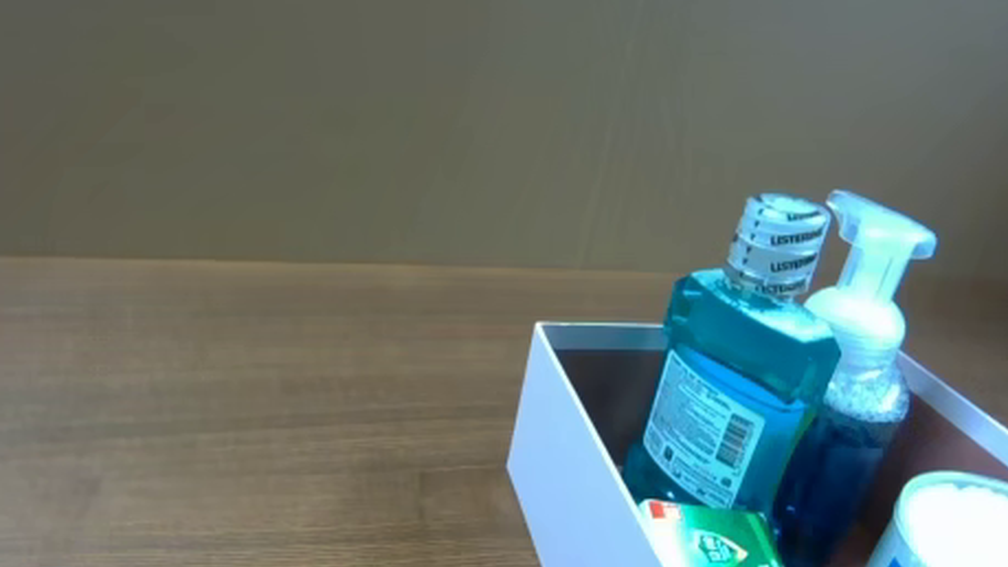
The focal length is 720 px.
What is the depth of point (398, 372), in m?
0.477
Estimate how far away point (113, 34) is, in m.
0.506
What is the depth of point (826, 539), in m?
0.346
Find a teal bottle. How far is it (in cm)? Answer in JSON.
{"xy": [749, 343], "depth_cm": 29.0}
